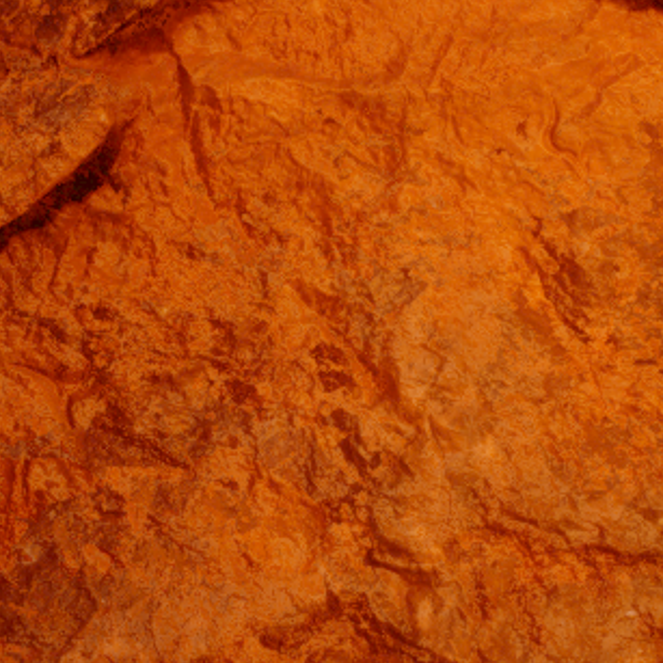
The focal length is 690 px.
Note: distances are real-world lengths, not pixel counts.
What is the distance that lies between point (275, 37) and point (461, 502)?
2.32 ft

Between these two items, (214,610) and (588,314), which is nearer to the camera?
(214,610)

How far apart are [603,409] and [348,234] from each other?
413 mm

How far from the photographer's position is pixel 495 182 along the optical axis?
1.03 meters

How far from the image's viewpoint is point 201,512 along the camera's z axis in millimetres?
867

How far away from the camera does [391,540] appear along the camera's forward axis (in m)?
0.86

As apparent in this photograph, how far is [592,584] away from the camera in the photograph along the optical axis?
2.82ft

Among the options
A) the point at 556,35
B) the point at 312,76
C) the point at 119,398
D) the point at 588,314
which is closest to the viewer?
the point at 119,398

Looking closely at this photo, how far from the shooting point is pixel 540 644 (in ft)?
2.75

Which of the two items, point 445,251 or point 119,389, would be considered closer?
point 119,389

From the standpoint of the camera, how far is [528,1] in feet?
3.68

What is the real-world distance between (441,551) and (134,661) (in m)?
0.40

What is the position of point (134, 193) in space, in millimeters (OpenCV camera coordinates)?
(-281, -192, 972)

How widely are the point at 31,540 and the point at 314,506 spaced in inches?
14.4

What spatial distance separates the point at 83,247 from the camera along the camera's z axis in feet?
3.14

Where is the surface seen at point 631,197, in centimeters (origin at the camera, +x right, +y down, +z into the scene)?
(42, -18, 103)

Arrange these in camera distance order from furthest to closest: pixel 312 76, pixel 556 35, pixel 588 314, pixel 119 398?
pixel 556 35
pixel 312 76
pixel 588 314
pixel 119 398

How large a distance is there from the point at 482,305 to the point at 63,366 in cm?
58

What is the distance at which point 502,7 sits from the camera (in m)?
1.11

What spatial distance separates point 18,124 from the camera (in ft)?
3.31

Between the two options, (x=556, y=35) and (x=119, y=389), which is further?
(x=556, y=35)

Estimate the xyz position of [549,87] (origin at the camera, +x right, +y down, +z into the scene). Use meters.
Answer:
(0.31, -0.35, 1.08)

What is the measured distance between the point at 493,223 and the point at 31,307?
0.66m
